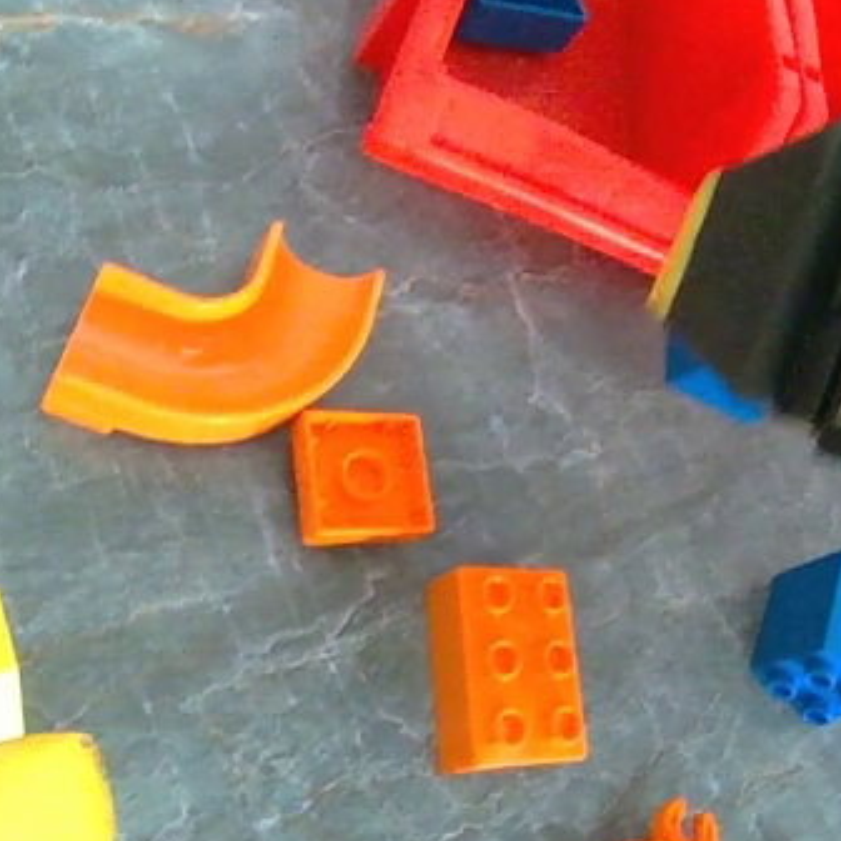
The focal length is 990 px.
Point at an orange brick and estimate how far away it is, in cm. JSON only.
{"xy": [509, 687], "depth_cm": 23.7}
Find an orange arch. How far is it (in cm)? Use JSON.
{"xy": [163, 364], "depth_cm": 22.7}
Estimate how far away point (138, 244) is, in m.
0.25
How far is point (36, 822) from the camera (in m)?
0.09
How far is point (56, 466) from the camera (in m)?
0.22
